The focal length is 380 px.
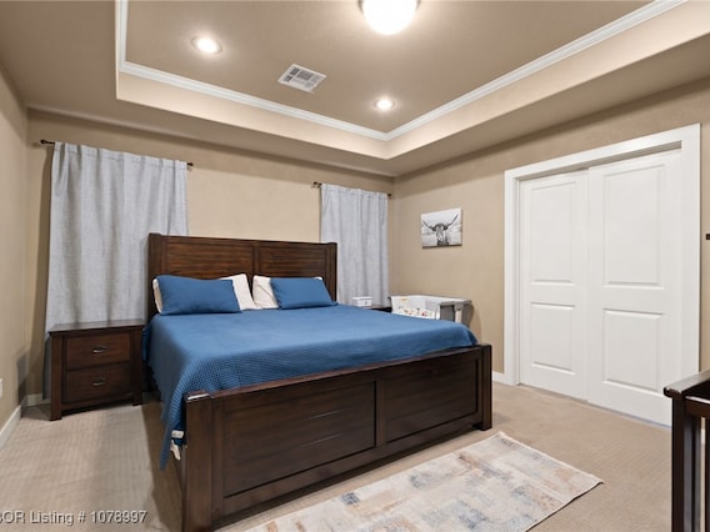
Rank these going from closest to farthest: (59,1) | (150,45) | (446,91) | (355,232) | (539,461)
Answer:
(59,1), (539,461), (150,45), (446,91), (355,232)

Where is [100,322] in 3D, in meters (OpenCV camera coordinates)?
(-2.08, 0.46, 3.09)

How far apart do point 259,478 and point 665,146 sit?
337 centimetres

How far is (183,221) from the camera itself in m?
3.63

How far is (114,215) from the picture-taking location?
332 centimetres

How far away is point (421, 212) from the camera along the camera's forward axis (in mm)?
4752

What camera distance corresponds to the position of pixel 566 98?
2.82 meters

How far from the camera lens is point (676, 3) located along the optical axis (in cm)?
217

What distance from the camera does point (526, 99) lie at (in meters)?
2.93

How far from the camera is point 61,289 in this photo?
3069mm

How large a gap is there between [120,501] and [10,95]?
2.68 m

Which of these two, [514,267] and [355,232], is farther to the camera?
[355,232]

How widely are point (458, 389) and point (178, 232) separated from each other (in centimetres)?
283

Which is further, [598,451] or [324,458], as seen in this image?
[598,451]

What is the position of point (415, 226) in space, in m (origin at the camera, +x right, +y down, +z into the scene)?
(0.77, -0.50, 4.85)

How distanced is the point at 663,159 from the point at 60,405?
469 cm

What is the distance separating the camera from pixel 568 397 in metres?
3.33

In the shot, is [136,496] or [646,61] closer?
[136,496]

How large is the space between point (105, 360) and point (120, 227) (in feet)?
3.80

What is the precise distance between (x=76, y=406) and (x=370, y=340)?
230 cm

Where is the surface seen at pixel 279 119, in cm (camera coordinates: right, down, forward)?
(-72, -140, 361)

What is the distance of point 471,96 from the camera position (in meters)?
3.35

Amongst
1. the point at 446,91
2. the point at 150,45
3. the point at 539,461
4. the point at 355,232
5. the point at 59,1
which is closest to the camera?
the point at 59,1
